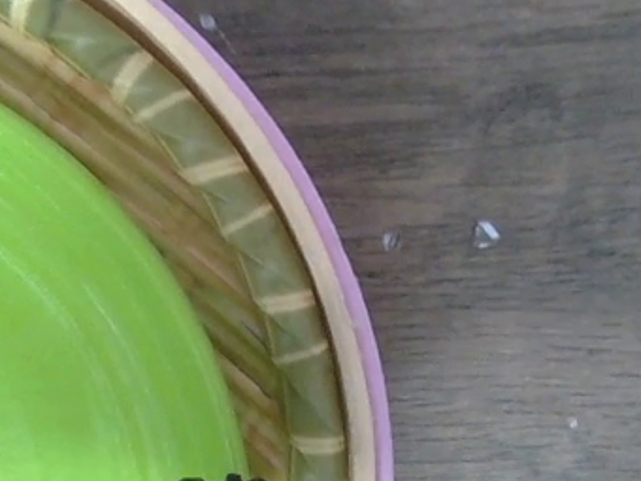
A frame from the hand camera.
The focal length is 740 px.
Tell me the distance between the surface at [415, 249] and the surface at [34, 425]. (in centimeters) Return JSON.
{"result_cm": 7.4}
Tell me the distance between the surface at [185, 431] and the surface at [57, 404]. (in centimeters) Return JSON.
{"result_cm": 2.2}
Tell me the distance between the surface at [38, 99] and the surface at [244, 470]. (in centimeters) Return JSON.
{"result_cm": 6.4}
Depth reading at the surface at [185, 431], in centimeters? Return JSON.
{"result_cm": 11.1}
